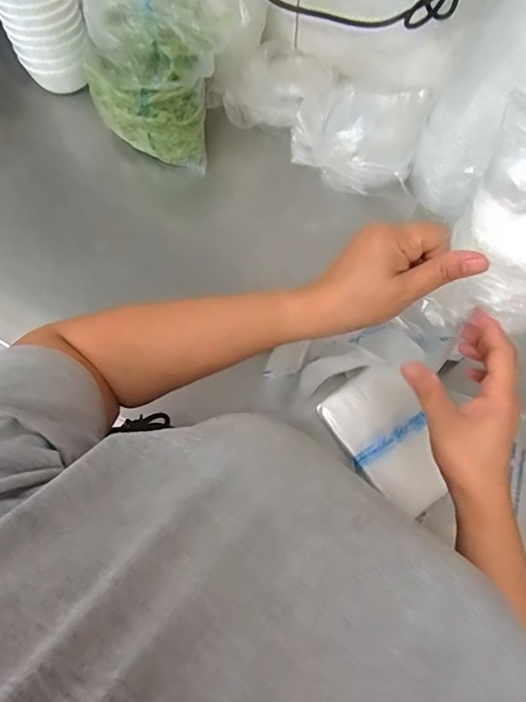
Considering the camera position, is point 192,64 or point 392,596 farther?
point 192,64

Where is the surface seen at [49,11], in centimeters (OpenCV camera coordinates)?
(-28.6, -45.4, 62.6)

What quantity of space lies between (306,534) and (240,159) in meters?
0.619

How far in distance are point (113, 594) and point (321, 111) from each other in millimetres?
638

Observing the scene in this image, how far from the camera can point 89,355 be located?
356 millimetres

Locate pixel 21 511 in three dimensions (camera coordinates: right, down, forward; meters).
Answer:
(-0.100, 0.066, 0.188)

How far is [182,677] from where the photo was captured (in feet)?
0.545

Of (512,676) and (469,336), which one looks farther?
(469,336)

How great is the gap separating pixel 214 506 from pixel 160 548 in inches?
1.41

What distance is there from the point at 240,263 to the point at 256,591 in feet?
2.041

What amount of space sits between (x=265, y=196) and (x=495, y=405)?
0.537m

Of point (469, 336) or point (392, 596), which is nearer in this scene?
point (392, 596)

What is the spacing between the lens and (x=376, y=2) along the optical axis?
23.63 inches

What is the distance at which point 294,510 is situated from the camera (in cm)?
24.4

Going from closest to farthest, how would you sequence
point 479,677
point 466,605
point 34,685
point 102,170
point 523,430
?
point 34,685 → point 479,677 → point 466,605 → point 523,430 → point 102,170

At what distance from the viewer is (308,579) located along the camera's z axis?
21.7 cm

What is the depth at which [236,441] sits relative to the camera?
26.8 cm

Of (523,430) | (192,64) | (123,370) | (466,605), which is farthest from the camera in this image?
(192,64)

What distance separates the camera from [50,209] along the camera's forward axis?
2.217 ft

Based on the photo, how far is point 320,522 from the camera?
243 mm

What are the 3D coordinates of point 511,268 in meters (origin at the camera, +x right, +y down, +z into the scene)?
(0.187, -0.061, 0.338)

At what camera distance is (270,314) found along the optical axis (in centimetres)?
35.2

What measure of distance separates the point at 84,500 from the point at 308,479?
0.120 m
